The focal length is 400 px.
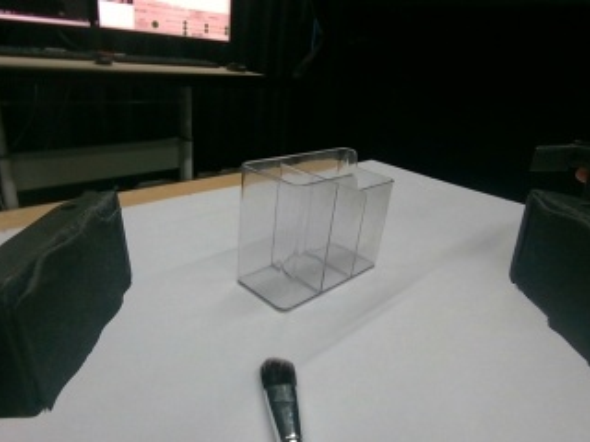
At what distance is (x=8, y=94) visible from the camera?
1.61 metres

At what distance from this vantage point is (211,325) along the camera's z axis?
0.925 ft

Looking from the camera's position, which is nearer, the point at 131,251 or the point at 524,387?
the point at 524,387

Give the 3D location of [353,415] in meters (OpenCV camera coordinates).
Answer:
(0.033, 0.109, 0.225)

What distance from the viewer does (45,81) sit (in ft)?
3.34

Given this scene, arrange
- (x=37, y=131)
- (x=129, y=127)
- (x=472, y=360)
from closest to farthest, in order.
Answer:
(x=472, y=360) → (x=37, y=131) → (x=129, y=127)

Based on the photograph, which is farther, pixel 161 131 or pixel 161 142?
pixel 161 131

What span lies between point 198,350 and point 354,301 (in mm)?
134

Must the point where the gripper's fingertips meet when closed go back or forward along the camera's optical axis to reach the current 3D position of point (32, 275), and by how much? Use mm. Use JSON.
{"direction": "back", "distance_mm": 47}

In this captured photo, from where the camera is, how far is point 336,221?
307 millimetres

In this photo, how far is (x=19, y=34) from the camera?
148.7cm

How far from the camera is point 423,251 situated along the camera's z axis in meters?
0.43

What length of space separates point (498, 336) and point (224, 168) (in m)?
2.50

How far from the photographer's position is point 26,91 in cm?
164.8

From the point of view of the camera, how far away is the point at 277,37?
250.7cm

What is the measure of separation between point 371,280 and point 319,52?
4.477 feet

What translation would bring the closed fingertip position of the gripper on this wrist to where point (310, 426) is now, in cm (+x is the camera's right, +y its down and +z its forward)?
(0.5, 11.5, 10.7)

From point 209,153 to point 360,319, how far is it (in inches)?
94.07

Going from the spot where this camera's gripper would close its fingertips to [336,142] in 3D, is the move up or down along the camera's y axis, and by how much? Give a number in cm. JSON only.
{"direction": "up", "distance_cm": 28.4}

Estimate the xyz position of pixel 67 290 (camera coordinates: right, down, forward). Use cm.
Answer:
(-3.9, 1.2, 6.8)

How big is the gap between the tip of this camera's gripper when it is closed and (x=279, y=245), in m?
0.19

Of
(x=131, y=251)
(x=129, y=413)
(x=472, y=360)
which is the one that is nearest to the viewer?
(x=129, y=413)

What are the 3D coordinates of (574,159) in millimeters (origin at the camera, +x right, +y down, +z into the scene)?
(268, -59, 384)

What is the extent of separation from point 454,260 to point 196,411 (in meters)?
0.30

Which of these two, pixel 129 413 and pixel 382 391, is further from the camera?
pixel 382 391

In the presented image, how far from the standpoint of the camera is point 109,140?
6.590ft

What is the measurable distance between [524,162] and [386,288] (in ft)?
2.10
